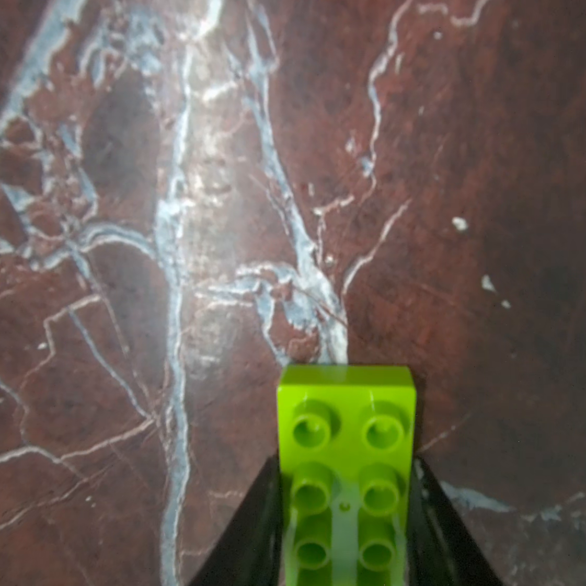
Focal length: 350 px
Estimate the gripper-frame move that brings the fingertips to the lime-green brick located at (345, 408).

0.000m to the right, 0.026m up, 0.004m back

